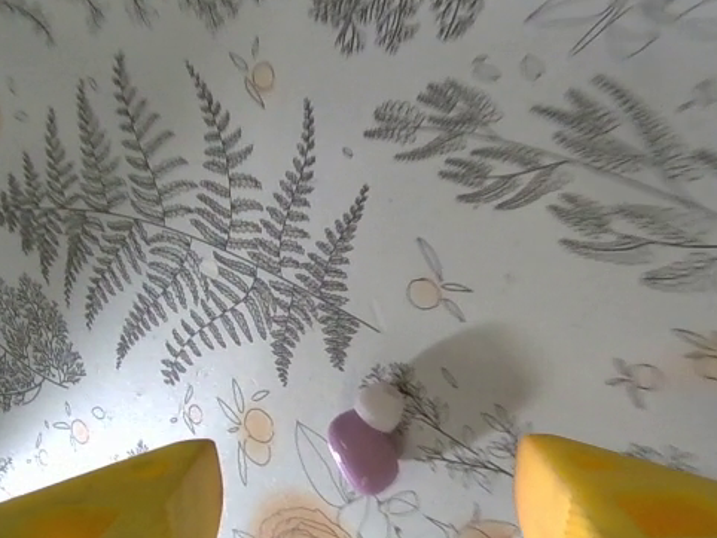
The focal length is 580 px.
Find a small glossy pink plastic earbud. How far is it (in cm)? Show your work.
Location: (362, 439)
Edge pixels: (359, 490), (369, 385)
Size in pixels = √((369 − 359)² + (490 − 385)²) = 105 px
Actual size ≈ 2.5 cm
Distance = focal length × actual size / size in pixels = 580 × 2.5 / 105 = 13.8 cm
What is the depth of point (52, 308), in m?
0.209
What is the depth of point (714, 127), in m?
0.113
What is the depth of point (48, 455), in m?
0.218
